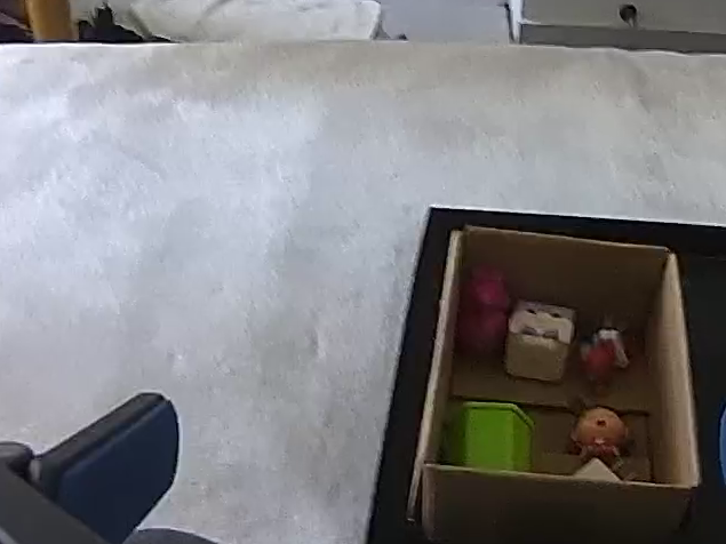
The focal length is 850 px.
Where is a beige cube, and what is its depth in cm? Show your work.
Location: (539, 340)
Edge pixels: (535, 380), (544, 304)
Apparent size = √((544 − 535)² + (380 − 304)²) = 77 px
Physical size ≈ 5.2 cm
Depth = focal length × physical size / apparent size = 850 × 5.2 / 77 = 57.4 cm
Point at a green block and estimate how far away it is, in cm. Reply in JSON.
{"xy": [489, 433], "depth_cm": 47.6}
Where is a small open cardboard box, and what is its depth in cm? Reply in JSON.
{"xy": [664, 351], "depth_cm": 52.6}
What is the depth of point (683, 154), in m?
0.825
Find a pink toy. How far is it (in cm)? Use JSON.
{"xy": [487, 305], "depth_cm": 54.9}
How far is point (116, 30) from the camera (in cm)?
192.3
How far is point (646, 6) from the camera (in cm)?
188.7
